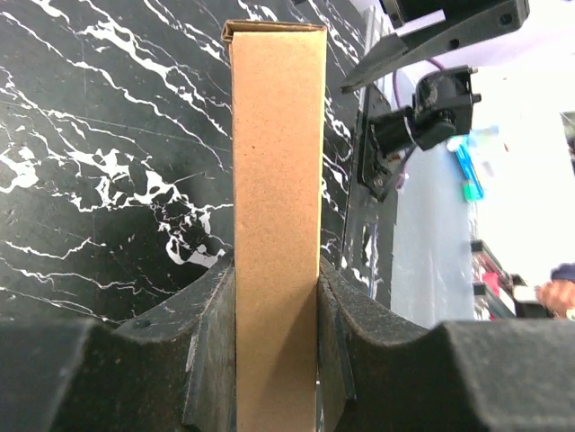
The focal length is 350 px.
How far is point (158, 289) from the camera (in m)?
0.252
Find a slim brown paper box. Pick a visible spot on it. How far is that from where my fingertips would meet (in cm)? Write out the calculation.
Where the fingertips would meet: pixel (276, 263), depth ≈ 14.9 cm
Slim brown paper box: pixel (278, 58), depth ≈ 10.5 cm
Ahead = object depth - fingertip depth = 10.5 - 14.9 = -4.4 cm
Right of the fingertips ≈ 0.1 cm
Down from the fingertips ≈ -6.7 cm
Distance = sqrt(ahead^2 + right^2 + down^2) = sqrt((-4.4)^2 + 0.1^2 + (-6.7)^2) = 8.0 cm
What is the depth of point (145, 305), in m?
0.243
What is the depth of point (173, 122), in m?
0.289
